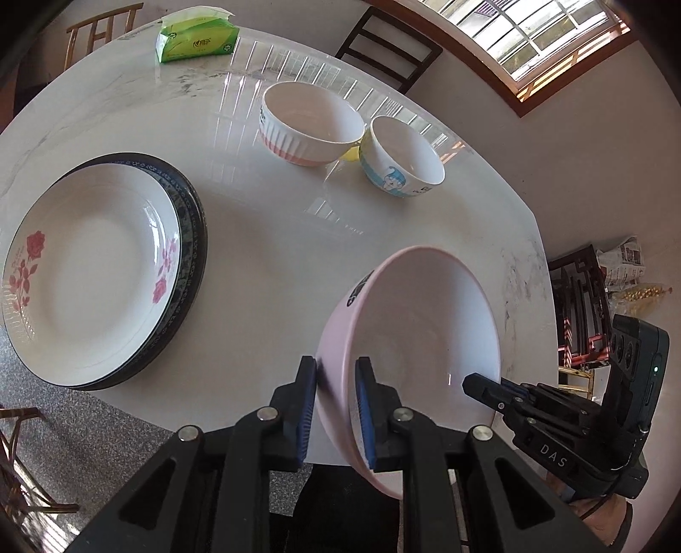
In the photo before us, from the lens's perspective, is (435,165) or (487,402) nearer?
(487,402)

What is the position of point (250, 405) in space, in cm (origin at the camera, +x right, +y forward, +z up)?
(-6.6, 18.0, -8.5)

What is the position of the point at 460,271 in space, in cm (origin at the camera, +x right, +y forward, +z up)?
(9.0, 17.3, 1.7)

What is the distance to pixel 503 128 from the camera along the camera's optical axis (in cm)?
89.8

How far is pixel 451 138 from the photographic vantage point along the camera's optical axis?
51.3 centimetres

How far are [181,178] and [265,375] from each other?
0.583ft

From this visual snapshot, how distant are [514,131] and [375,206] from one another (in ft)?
4.115

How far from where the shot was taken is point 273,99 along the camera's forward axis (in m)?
0.218

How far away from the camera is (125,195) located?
148mm

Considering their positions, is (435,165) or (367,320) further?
(435,165)

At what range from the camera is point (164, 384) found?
0.155 m

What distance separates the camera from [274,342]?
0.204 meters

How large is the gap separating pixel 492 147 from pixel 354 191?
1.267 metres

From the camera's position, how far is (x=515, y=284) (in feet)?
1.413

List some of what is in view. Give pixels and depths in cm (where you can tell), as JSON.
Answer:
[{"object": "blue cartoon bowl", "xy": [402, 157], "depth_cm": 32.3}, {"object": "ribbed pink-and-white bowl", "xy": [308, 123], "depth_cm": 27.1}, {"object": "dark chair", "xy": [387, 46]}, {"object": "dark-rimmed plate", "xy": [194, 238], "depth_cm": 17.1}, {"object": "green tissue pack", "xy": [196, 38]}, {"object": "rose-patterned white plate", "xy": [89, 264]}]

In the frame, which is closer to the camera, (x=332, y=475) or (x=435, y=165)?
(x=435, y=165)

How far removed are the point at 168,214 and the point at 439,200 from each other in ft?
1.228

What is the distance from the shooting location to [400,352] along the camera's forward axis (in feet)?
0.617
